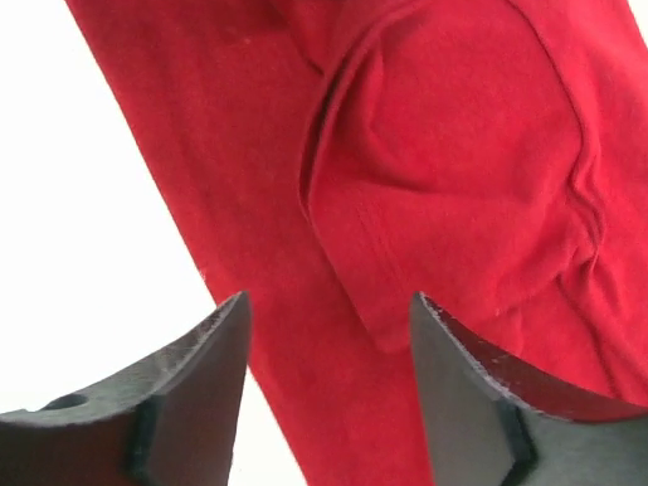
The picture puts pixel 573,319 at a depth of 223 mm.
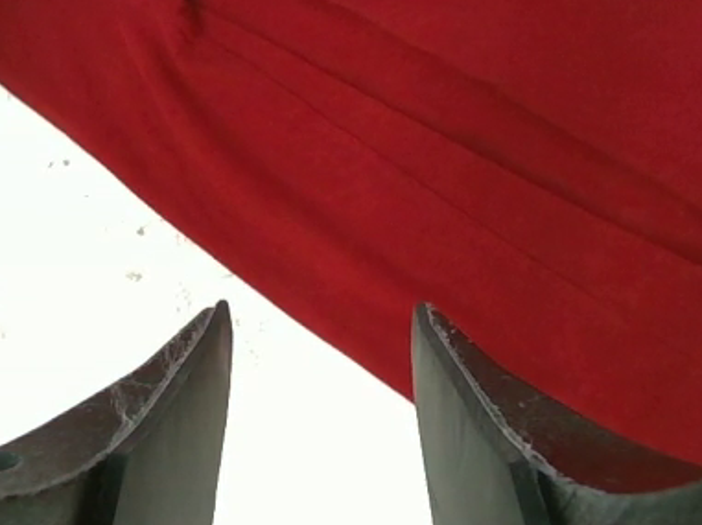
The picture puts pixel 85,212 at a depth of 417 mm.
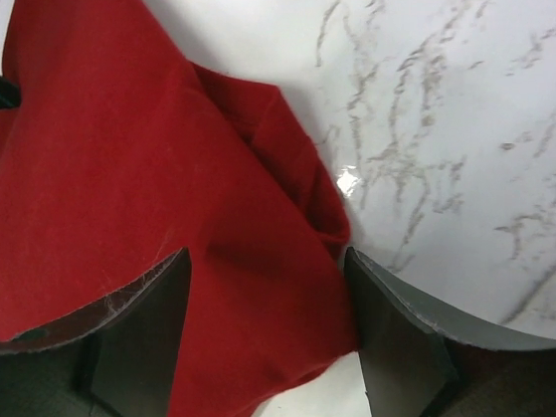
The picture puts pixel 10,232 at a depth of 220 mm.
